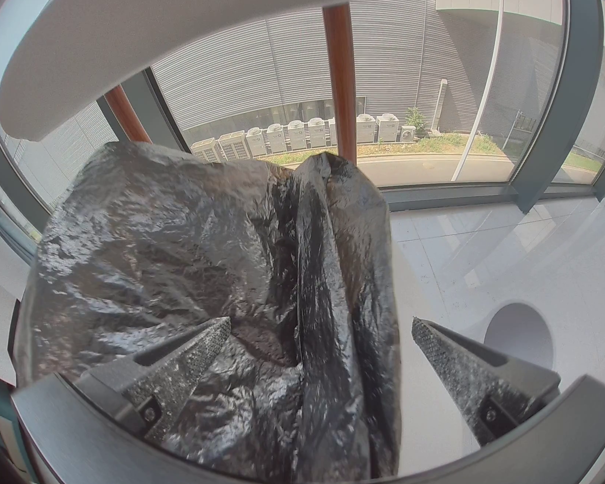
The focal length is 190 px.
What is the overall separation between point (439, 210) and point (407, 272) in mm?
338

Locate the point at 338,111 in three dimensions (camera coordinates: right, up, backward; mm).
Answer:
(42, 158, -200)

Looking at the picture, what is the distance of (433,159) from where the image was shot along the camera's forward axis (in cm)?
59.6

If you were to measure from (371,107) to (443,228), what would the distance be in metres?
0.51

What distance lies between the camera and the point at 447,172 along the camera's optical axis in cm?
63.3

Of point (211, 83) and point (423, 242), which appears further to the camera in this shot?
point (423, 242)

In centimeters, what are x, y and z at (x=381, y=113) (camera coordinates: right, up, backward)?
(24.0, 39.5, -48.3)

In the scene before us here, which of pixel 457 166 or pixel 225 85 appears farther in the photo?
pixel 457 166

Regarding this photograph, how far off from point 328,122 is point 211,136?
0.39m

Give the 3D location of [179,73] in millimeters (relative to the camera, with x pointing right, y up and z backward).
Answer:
(-364, 470, -371)

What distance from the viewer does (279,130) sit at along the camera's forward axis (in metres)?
0.54

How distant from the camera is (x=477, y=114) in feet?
1.39

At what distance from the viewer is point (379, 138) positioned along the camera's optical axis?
0.55m

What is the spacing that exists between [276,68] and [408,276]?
0.73m

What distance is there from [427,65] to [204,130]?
713 millimetres

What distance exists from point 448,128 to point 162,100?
3.069 feet

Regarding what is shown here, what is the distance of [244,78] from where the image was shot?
16.20 inches

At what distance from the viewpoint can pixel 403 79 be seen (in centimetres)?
38.9

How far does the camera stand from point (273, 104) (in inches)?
18.81

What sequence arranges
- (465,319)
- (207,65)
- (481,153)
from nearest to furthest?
(207,65)
(465,319)
(481,153)

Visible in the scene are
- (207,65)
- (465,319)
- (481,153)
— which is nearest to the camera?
(207,65)

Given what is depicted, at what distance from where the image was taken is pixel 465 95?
1.262 ft
